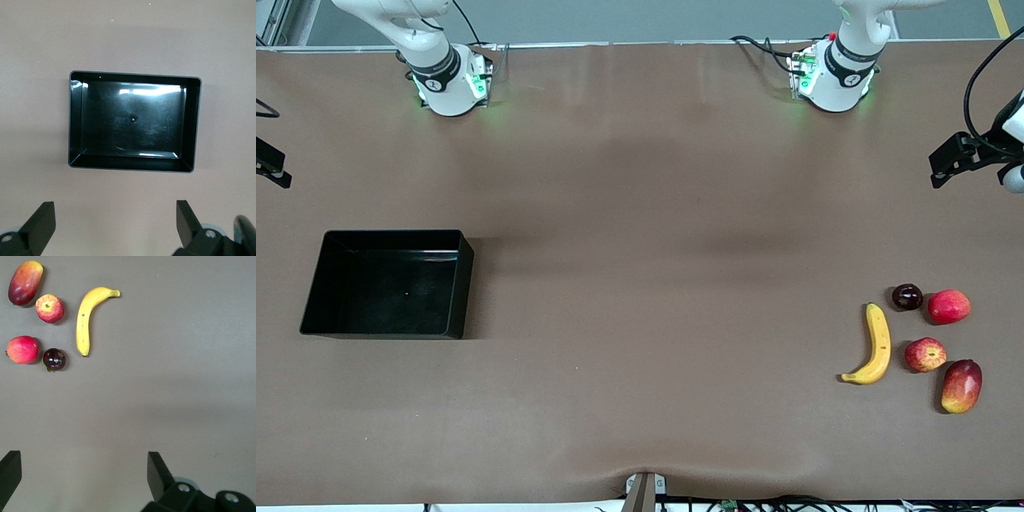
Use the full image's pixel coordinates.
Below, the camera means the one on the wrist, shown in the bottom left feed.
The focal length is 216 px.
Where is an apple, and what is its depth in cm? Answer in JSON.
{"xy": [49, 308], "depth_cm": 52.9}
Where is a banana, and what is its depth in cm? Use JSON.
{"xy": [84, 318], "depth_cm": 54.9}
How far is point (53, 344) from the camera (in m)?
0.604
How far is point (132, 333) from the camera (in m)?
0.585
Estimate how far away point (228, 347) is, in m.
0.573
